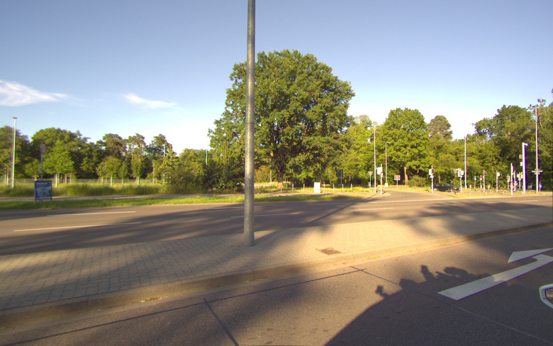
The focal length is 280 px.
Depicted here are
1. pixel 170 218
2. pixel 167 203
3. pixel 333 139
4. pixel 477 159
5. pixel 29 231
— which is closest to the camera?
pixel 29 231

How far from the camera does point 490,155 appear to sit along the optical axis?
70.8 metres

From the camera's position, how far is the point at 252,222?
8840 millimetres

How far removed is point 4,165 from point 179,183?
39.9 metres

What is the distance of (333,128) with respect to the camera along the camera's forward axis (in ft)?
135

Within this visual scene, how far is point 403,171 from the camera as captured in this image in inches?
3124

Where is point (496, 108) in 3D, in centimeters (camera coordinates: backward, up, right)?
(-7839, 1761, 6030)

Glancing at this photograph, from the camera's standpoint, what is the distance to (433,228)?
757cm

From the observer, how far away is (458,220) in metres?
8.88

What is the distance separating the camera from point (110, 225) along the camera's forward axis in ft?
26.2

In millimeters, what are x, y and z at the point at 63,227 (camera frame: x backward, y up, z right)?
(-7630, -1340, -5780)

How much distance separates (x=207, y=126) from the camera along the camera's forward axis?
4391 centimetres

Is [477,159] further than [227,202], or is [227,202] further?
[477,159]

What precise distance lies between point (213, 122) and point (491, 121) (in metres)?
76.2

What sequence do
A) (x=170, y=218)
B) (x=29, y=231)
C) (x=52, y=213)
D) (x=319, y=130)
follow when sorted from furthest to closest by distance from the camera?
(x=319, y=130) > (x=52, y=213) > (x=170, y=218) > (x=29, y=231)

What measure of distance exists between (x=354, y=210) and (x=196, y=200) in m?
9.22

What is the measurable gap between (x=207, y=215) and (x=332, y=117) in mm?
29859

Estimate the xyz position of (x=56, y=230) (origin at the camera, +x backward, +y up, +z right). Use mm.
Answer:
(-7160, -1347, -5609)

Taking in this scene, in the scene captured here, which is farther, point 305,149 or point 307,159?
point 307,159

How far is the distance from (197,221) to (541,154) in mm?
79775

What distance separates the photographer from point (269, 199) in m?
19.2

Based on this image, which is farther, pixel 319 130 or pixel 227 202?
pixel 319 130

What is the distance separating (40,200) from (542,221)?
68.6ft
